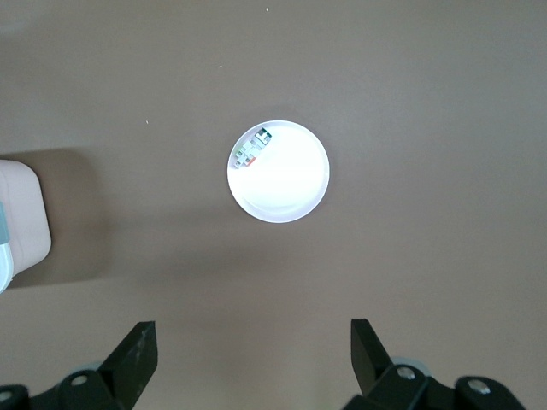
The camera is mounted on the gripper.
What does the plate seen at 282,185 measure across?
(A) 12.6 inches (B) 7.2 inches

(B) 7.2 inches

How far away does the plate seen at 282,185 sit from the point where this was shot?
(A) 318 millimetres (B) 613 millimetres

(B) 613 millimetres

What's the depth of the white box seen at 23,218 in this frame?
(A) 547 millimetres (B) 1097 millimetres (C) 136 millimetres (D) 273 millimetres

(A) 547 millimetres

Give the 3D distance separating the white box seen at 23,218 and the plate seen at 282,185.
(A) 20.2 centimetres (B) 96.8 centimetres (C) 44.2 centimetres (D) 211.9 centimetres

(C) 44.2 centimetres

